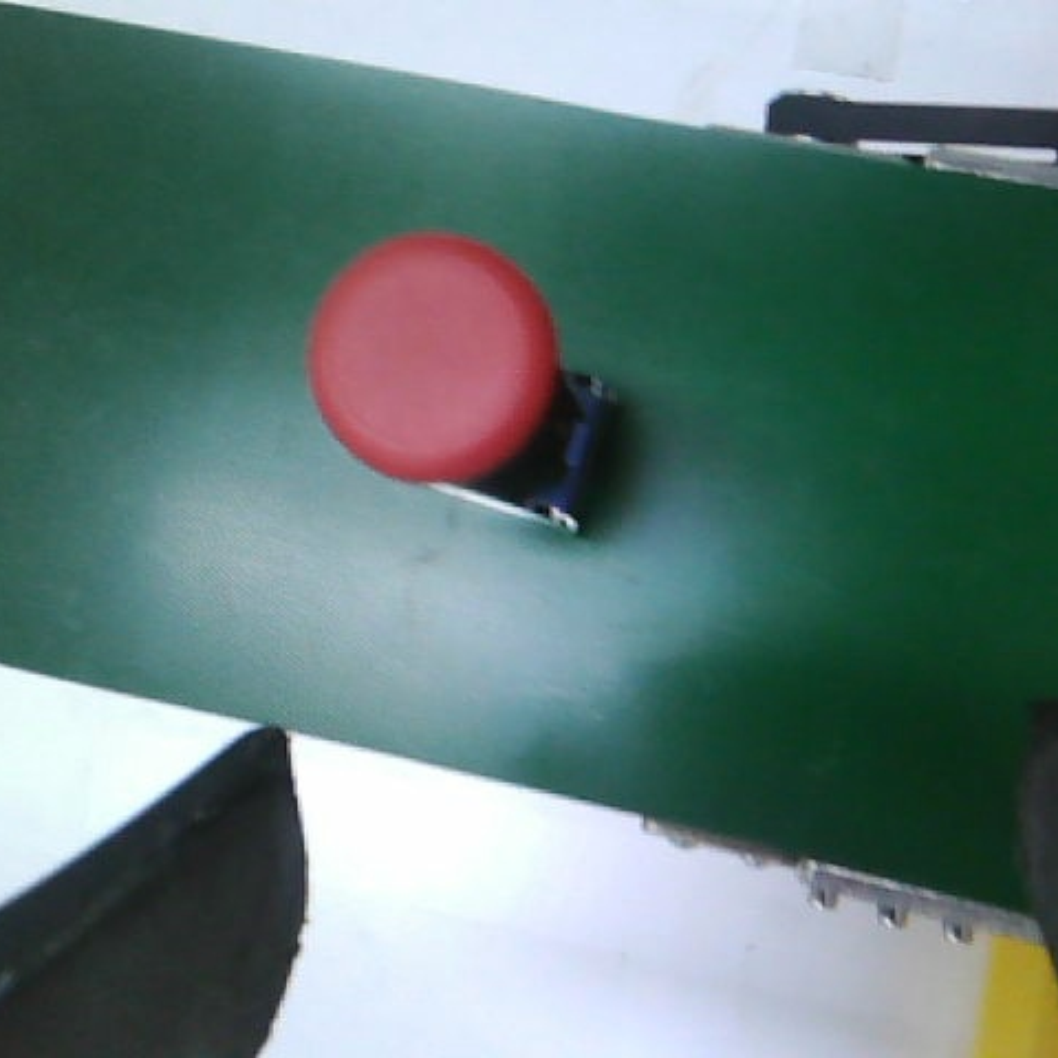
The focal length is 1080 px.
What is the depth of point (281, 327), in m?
0.241
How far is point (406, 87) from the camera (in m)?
0.247
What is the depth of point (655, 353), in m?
0.236
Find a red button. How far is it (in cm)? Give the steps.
Location: (433, 351)
Endpoints: (309, 358), (556, 358)
Span in the image = 556 - 309 = 247 px
True span ≈ 3.4 cm
Distance = focal length × true span / span in the image = 1080 × 3.4 / 247 = 14.9 cm
